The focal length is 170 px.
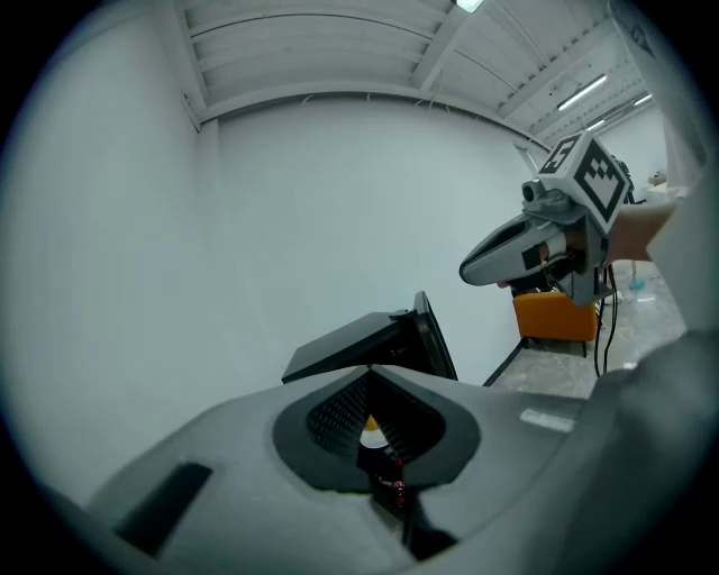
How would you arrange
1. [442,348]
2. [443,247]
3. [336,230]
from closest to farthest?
1. [442,348]
2. [336,230]
3. [443,247]

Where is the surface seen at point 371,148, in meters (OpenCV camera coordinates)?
(0.065, -0.939, 0.976)

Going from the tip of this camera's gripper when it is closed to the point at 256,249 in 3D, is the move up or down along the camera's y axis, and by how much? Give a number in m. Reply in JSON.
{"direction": "up", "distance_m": 0.227}

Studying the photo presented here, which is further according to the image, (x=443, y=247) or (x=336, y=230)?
(x=443, y=247)

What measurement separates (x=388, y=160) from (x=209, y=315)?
136.2cm

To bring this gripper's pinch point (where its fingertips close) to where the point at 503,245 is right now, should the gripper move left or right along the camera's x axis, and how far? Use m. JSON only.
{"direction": "right", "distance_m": 0.126}

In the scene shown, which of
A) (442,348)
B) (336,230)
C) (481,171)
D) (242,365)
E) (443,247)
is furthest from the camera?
(481,171)

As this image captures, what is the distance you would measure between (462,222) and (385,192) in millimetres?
603

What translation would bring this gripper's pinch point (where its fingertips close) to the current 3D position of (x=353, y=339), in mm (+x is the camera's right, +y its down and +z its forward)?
(-31, 97, 346)

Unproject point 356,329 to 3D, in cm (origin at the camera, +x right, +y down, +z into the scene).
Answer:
(-1.7, 15.2, 57.2)

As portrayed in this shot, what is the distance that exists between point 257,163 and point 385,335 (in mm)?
1150

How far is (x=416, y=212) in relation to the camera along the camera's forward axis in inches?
38.99

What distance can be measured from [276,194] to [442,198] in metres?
1.07

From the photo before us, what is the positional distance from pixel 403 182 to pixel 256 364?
4.371 feet

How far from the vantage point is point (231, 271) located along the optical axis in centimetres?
68.7

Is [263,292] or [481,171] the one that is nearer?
[263,292]

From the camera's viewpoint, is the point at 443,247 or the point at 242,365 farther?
the point at 443,247

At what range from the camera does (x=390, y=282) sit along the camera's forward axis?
2.953 feet

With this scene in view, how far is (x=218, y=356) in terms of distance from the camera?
0.57 metres

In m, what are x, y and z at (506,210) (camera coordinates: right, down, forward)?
(1.417, -0.738, 1.287)

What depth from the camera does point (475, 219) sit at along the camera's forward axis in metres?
1.13

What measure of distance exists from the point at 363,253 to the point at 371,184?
1.474 ft

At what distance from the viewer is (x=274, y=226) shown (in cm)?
77.7

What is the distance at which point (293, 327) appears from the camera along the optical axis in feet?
2.46

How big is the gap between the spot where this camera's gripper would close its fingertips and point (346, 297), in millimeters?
728

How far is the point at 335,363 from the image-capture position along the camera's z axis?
391mm

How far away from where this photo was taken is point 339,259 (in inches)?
33.27
